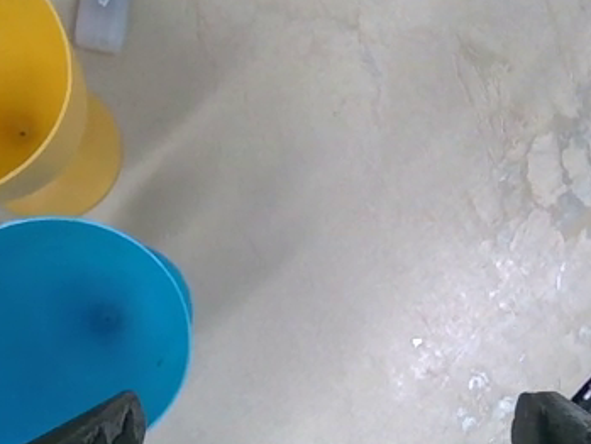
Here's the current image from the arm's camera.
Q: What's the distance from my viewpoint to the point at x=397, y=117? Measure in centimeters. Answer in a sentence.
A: The estimated depth of the point at x=397, y=117 from the camera is 42.5 cm.
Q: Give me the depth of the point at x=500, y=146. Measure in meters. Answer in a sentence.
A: Relative to the camera, the point at x=500, y=146 sits at a depth of 0.431 m.
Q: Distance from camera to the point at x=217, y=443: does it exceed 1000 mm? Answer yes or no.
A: No
